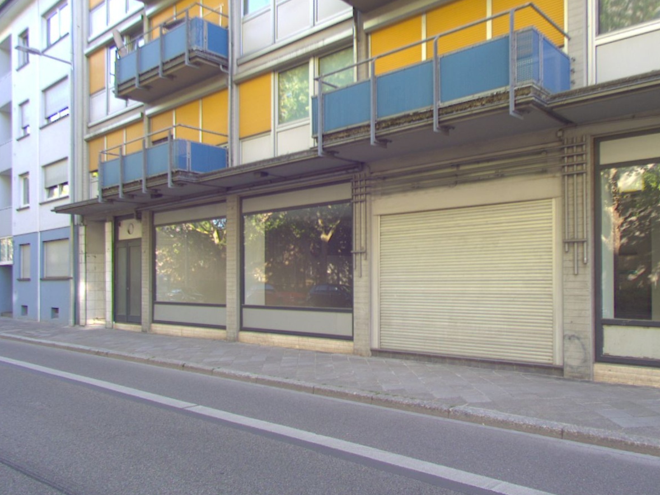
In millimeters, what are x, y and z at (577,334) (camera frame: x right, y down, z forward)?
(3500, 1185, 7767)

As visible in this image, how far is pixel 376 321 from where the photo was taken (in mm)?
10327

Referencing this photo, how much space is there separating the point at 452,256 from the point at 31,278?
60.8ft

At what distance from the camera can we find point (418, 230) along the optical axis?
9799 mm

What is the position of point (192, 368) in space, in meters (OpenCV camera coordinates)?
(-2.50, 2.14, 10.13)

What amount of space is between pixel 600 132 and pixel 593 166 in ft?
1.48

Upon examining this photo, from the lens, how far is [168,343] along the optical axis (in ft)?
44.5

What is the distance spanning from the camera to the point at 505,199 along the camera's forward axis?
28.6 feet

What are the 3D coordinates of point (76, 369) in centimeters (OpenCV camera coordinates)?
(-480, 225, 1061)

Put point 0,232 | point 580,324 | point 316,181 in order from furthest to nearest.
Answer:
point 0,232 → point 316,181 → point 580,324

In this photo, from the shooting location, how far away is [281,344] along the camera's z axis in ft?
39.5

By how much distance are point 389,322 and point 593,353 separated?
3576mm

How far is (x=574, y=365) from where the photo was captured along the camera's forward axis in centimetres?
779

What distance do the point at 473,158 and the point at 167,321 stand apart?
31.9 ft

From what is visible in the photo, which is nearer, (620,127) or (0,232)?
(620,127)

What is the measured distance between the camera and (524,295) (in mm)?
8416

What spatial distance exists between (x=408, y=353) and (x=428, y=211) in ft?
7.97

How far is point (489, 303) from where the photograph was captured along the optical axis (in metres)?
8.81

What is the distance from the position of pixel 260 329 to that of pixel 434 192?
17.4ft

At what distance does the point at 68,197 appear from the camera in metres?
19.6

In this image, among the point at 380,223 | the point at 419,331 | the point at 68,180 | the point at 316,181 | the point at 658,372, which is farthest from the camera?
the point at 68,180

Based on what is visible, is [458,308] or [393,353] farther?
[393,353]

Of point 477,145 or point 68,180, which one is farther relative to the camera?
point 68,180
